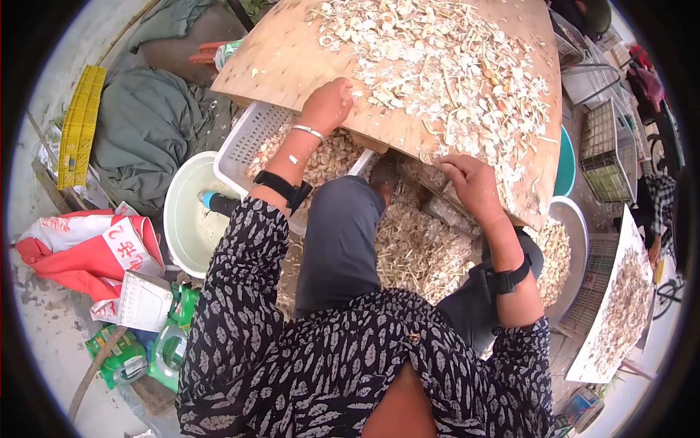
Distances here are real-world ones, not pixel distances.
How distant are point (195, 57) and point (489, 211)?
95.8 cm

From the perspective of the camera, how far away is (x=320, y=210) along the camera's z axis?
36.8 centimetres

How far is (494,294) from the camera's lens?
305 millimetres

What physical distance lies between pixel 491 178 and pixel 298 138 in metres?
0.287

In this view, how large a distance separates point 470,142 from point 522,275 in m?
0.262

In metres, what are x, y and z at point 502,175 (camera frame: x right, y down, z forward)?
(0.304, -0.095, 0.364)

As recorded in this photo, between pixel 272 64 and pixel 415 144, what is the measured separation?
1.255 feet

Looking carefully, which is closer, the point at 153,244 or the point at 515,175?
the point at 515,175

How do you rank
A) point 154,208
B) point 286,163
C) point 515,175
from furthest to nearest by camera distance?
point 154,208, point 515,175, point 286,163

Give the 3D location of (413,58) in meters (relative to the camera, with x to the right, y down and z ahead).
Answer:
(0.135, -0.353, 0.372)

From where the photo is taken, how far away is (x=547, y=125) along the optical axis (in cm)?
34.8

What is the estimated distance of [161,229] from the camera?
30.17 inches

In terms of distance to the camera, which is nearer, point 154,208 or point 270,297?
point 270,297

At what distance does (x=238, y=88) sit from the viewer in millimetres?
415

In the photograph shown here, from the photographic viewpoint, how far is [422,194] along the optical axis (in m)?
0.753

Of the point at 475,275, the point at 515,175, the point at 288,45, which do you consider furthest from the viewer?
the point at 288,45

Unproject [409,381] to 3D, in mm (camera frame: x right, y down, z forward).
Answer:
(64, 170, 193)

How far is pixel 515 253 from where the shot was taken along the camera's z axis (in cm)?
26.4

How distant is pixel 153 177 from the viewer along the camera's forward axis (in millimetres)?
653

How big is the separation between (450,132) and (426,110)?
6.3cm

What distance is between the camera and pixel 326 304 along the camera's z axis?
403 mm

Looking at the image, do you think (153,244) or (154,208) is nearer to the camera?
(153,244)

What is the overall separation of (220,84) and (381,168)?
60.1 centimetres
